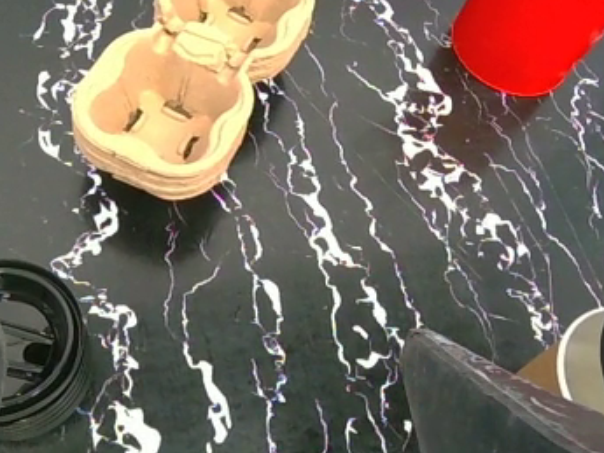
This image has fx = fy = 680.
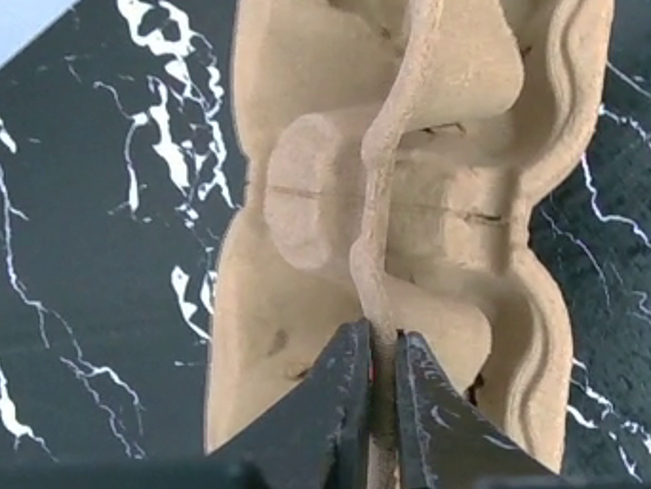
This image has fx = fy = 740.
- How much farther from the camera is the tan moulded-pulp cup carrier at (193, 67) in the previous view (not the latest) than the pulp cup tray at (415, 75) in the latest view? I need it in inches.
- 12.9 in.
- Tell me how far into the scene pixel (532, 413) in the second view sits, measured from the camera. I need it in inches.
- 7.9 in.
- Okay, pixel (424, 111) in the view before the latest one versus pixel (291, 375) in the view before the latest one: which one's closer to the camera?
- Pixel (291, 375) in the view before the latest one.
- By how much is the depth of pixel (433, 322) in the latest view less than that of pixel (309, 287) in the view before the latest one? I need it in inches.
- 12.7 in.
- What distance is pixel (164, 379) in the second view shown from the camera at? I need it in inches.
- 12.8 in.
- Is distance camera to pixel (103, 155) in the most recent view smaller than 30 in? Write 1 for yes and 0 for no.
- 1
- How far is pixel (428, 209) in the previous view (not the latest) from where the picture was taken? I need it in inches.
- 20.8 in.
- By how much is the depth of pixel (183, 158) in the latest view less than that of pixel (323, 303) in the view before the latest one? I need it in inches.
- 5.8 in.
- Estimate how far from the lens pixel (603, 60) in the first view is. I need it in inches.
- 25.3 in.
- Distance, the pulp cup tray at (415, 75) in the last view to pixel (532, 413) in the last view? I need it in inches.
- 4.4 in.
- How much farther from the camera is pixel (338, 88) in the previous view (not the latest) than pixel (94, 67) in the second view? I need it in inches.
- 8.8 in.
